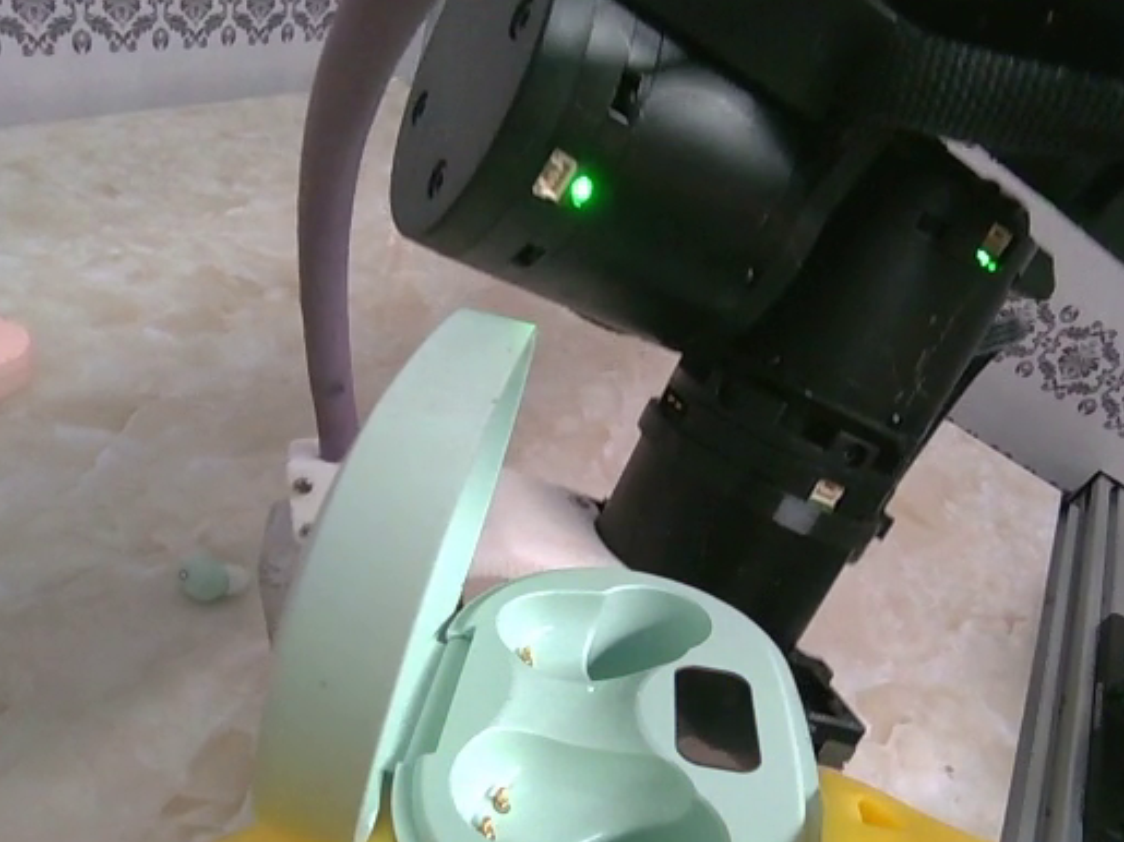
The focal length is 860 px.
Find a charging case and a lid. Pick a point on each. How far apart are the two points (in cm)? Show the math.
Charging case: pixel (581, 742), depth ≈ 8.1 cm
Lid: pixel (378, 585), depth ≈ 6.9 cm
Offset in the image plane ≈ 2.2 cm
Depth offset = 8.1 − 6.9 = 1.2 cm
Distance = √(offset in the image plane² + depth offset²) = √(2.2² + 1.2²) = 2.5 cm
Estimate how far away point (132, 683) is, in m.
0.31
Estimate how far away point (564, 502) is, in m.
0.20
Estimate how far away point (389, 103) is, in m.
0.77
